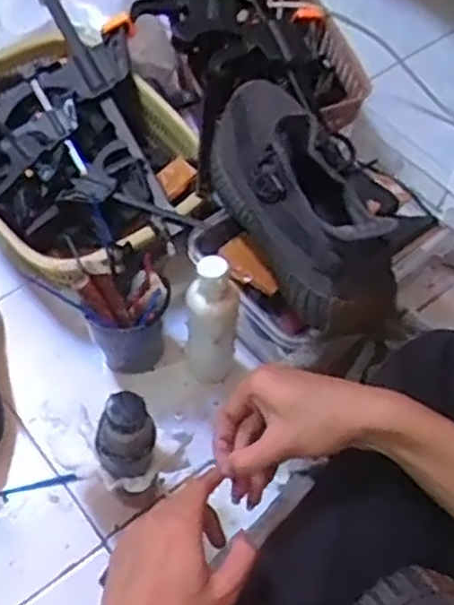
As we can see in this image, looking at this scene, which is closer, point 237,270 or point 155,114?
point 237,270

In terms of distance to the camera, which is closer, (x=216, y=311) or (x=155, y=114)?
(x=216, y=311)

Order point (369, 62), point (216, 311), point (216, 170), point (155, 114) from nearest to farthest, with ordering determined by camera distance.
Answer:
1. point (216, 311)
2. point (216, 170)
3. point (155, 114)
4. point (369, 62)

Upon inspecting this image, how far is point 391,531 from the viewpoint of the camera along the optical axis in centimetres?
51.6

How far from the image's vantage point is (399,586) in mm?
455

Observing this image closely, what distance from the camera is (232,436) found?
1.759ft

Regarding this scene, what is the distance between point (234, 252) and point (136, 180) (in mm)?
128

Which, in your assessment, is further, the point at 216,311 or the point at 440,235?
the point at 440,235

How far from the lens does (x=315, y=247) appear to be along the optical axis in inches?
24.38

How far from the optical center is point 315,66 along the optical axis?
2.890 ft

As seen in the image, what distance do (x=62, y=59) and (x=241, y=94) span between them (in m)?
0.23

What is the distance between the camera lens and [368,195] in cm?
76.9

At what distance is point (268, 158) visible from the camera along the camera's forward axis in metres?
0.69

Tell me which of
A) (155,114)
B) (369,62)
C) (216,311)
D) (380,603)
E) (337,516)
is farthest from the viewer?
(369,62)

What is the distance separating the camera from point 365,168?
0.80 metres

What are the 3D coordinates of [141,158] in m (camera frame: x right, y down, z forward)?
(-0.091, -0.151, 0.760)

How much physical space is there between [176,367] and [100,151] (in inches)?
9.65

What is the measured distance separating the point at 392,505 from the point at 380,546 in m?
0.03

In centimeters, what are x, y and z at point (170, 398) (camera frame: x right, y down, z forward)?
(-5.9, 9.9, 72.7)

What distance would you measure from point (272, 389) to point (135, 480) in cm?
15.8

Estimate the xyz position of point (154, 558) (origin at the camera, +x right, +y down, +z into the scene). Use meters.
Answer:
(-0.046, 0.166, 0.446)

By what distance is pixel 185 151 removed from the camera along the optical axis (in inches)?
32.44

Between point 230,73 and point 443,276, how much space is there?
340 mm
